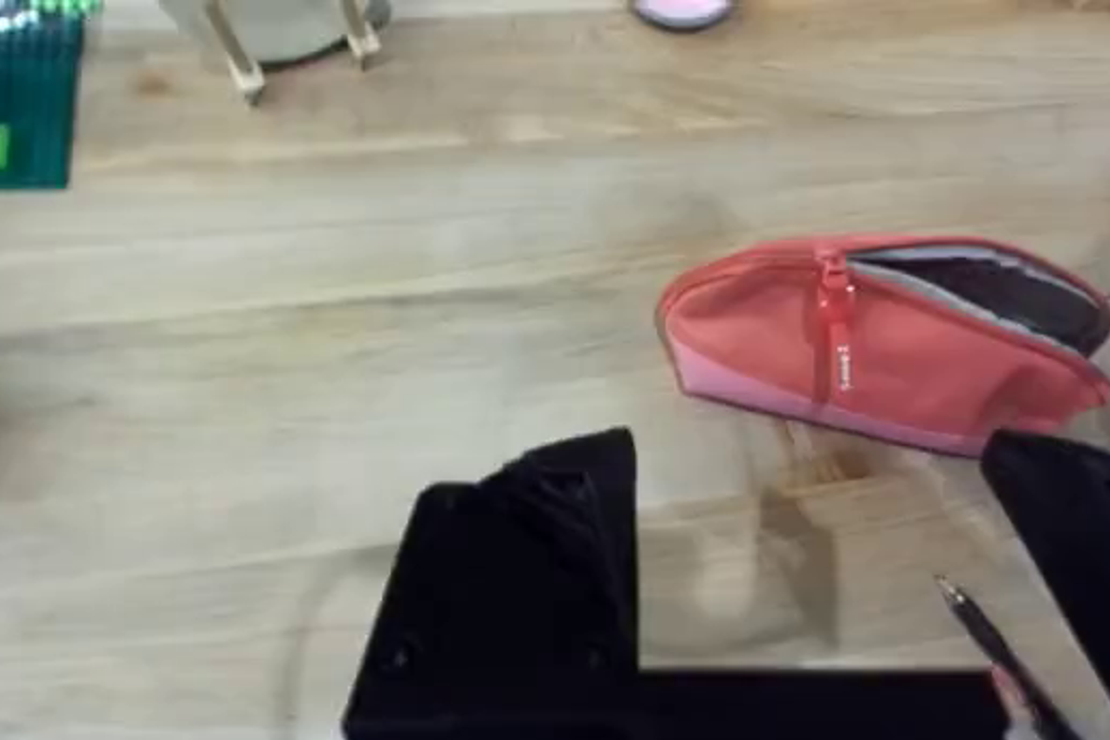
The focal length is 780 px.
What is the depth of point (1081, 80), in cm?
52.9
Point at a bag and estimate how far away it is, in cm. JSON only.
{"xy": [913, 342], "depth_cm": 38.3}
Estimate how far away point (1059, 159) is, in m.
0.51
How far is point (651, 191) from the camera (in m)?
0.47
